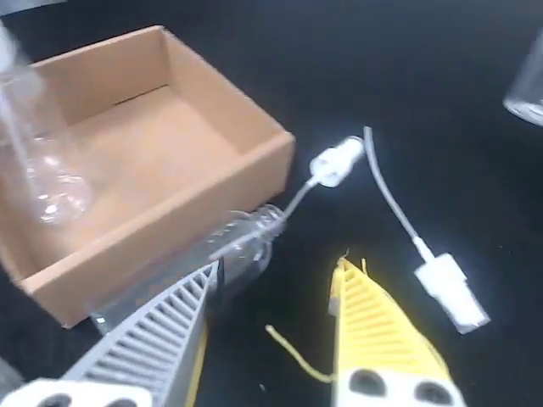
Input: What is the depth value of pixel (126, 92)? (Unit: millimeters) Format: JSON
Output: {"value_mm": 321}
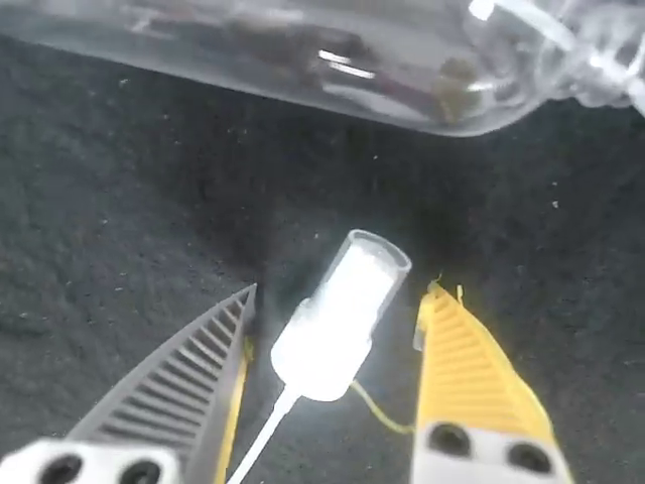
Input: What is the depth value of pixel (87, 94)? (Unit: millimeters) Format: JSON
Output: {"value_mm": 135}
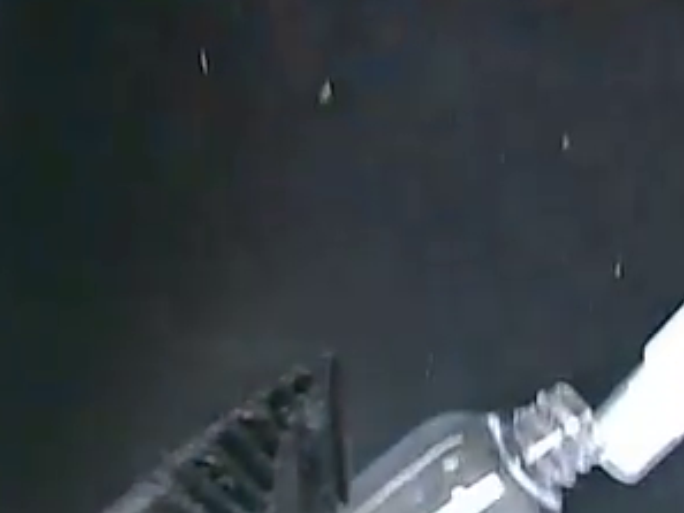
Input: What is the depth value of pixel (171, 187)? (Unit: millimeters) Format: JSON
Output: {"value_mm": 250}
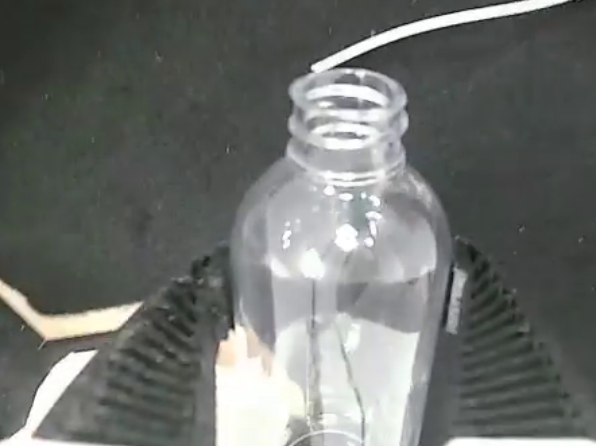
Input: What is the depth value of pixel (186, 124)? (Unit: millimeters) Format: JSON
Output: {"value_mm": 217}
